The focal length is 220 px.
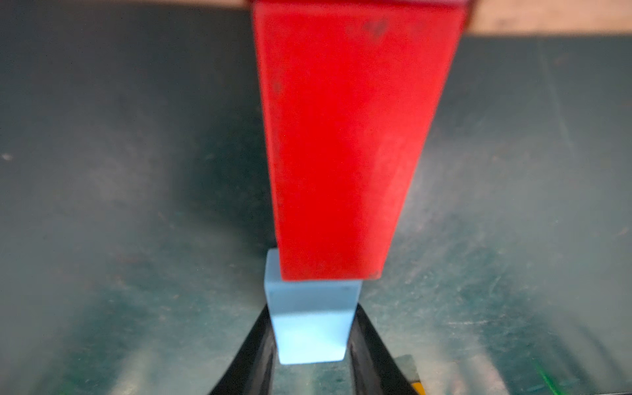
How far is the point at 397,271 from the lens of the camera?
0.268 feet

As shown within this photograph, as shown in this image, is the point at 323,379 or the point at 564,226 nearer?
the point at 564,226

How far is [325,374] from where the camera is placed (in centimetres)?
14.2

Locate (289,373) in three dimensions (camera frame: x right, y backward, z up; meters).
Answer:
(-0.015, -0.138, -0.105)

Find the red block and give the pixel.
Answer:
(341, 137)

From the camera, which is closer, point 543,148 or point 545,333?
point 543,148

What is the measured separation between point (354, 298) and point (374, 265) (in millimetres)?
19

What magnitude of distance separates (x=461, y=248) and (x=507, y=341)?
0.098m

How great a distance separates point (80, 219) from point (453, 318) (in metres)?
0.148

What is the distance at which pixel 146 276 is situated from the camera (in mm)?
77

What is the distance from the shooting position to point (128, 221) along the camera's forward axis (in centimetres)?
6.2

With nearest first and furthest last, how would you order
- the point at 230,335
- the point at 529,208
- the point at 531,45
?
1. the point at 531,45
2. the point at 529,208
3. the point at 230,335

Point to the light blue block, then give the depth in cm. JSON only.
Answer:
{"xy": [309, 328], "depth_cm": 8.1}

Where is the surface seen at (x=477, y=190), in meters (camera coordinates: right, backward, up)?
(0.046, -0.062, 0.001)

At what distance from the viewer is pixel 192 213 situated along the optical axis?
6.2cm

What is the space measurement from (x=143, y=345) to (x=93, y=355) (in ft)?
0.094

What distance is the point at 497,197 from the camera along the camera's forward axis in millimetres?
64

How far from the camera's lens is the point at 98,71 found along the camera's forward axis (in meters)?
0.042

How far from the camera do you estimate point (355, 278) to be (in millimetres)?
65
